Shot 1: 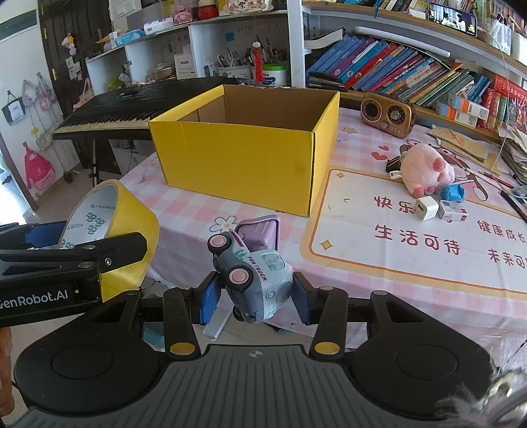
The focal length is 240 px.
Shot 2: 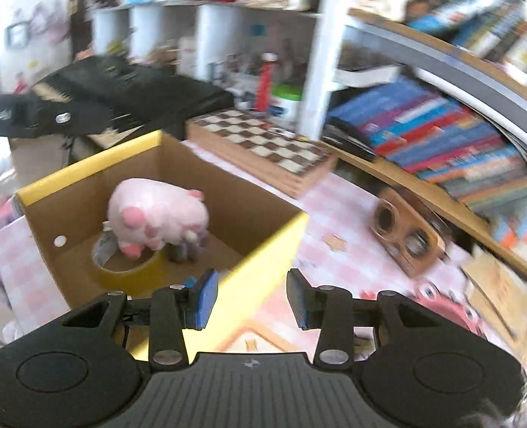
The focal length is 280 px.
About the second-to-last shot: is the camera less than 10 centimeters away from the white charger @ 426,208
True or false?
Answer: false
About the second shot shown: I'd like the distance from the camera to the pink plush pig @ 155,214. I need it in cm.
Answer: about 25.6 centimeters
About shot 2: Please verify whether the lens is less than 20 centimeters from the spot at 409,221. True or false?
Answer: false
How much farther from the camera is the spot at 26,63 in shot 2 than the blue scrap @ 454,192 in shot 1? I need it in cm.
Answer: 111.0 centimeters
